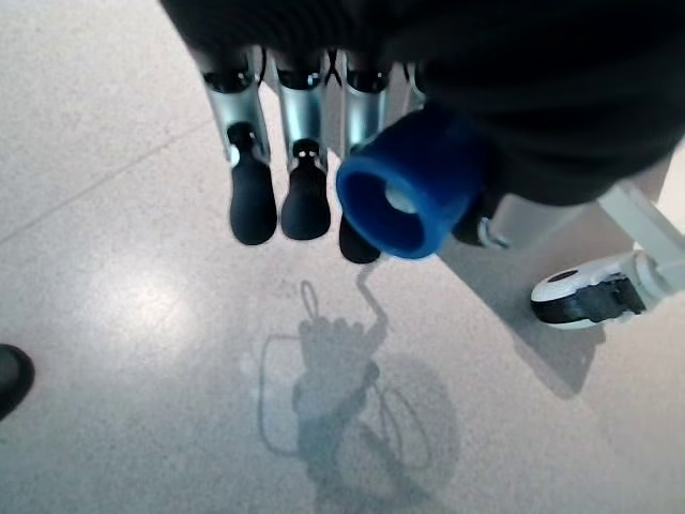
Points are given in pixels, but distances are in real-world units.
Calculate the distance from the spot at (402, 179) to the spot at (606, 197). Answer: ~398mm.
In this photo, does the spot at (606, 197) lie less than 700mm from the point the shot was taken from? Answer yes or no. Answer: Yes.
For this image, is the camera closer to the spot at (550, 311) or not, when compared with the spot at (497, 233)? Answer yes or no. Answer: No.
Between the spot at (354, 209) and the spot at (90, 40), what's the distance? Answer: ~562mm.
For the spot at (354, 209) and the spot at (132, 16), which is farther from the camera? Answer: The spot at (132, 16).
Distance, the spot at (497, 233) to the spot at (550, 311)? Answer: ~412mm.
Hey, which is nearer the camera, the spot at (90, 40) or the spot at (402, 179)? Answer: The spot at (402, 179).
